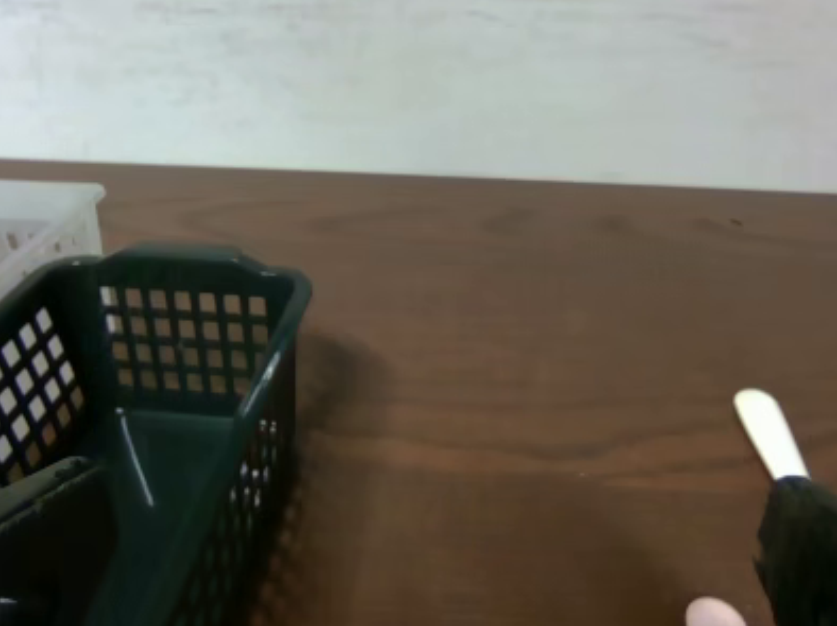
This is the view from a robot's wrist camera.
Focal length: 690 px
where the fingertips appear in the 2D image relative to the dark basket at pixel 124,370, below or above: below
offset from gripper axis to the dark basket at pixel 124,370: left 15.5 cm, then down 11.6 cm
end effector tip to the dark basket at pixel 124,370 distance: 29.1 cm
